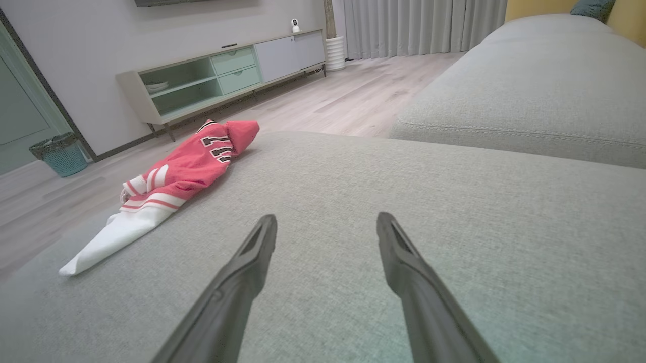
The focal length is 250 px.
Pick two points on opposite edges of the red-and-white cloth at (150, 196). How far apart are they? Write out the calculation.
Real size: about 25.5 cm
Edge pixels: (89, 242), (253, 121)
Size in the image = sqrt((253 - 89)^2 + (242 - 121)^2) = 204 px
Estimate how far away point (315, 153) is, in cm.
34.9
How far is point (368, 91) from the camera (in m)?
2.053
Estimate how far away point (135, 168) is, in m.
1.525
